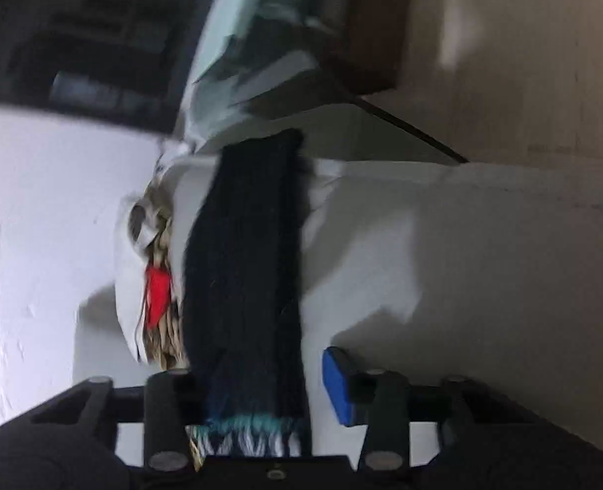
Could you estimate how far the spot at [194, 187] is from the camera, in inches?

16.3 in.

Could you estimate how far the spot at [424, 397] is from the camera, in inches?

3.3 in.

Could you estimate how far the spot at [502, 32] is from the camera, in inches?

22.6 in.

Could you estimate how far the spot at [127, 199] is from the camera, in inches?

18.3 in.

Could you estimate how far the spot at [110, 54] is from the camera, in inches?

28.2 in.

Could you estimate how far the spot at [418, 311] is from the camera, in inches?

5.6 in.

